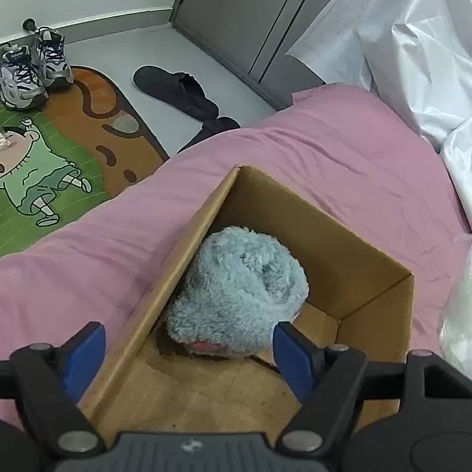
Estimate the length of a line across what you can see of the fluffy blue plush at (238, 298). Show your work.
True size ≈ 9.0 cm
Endpoints: (207, 354), (273, 237)
Size in the image = √((273 − 207)² + (354 − 237)²) = 134 px
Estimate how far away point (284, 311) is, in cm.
22.9
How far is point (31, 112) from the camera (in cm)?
94.7
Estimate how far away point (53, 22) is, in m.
1.079
